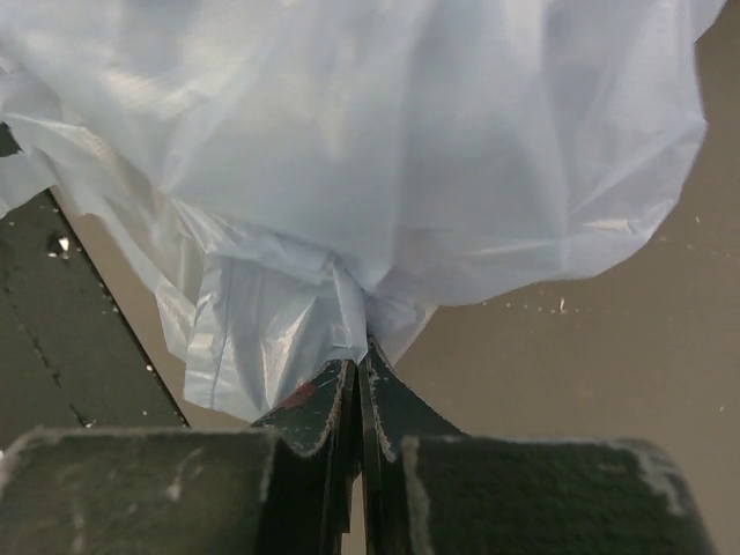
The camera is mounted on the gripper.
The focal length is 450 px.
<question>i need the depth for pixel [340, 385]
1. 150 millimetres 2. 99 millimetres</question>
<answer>2. 99 millimetres</answer>
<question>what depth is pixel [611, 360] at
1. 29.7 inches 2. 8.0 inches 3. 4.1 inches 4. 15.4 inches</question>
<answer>4. 15.4 inches</answer>
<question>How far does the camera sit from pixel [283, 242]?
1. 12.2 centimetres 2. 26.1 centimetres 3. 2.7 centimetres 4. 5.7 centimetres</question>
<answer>1. 12.2 centimetres</answer>
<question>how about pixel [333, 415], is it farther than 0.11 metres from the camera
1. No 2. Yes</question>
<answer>1. No</answer>
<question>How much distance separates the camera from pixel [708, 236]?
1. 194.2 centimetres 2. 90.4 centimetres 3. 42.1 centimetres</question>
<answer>3. 42.1 centimetres</answer>
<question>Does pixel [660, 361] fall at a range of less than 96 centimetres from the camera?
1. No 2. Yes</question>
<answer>2. Yes</answer>
